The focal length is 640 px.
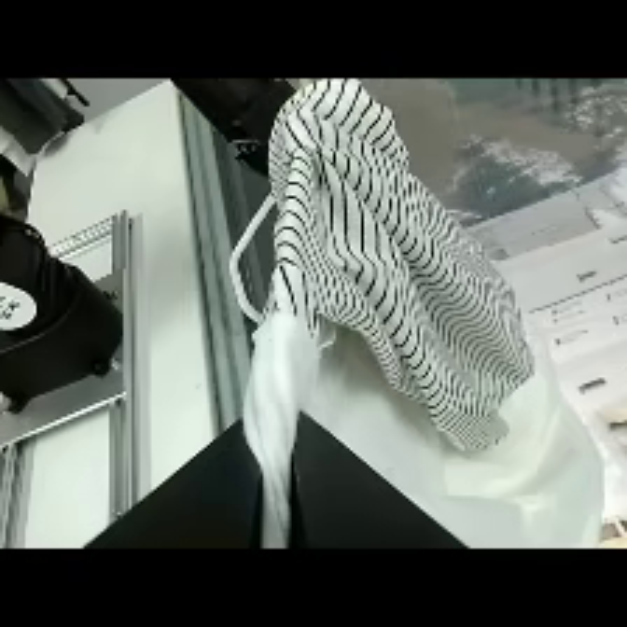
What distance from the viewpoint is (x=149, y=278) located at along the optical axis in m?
0.782

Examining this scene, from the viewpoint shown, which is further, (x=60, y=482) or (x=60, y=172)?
(x=60, y=172)

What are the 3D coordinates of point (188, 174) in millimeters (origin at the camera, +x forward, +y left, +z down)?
(898, 117, -242)

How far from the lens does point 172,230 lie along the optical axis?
82.6 centimetres

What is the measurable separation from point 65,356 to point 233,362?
0.174 m

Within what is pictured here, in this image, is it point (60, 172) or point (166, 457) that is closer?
point (166, 457)

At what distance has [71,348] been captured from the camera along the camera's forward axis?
65.0 centimetres

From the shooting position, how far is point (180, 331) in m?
0.696

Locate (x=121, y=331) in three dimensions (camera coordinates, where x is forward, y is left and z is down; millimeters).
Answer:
(703, 165, -18)

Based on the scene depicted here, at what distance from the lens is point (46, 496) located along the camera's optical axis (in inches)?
24.60

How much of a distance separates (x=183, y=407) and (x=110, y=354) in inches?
4.58

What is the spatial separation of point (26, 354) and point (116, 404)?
0.101 m

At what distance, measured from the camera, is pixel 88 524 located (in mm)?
580

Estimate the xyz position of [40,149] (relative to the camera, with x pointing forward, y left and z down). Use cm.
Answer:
(118.8, 42.8, -36.7)

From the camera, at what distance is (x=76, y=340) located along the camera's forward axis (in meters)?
0.649

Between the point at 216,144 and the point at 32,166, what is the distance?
433 mm

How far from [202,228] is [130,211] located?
164mm

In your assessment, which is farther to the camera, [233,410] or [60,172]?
[60,172]

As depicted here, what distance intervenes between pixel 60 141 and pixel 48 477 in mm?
752

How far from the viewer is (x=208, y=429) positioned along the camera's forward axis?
0.588 meters

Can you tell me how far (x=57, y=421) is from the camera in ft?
2.155
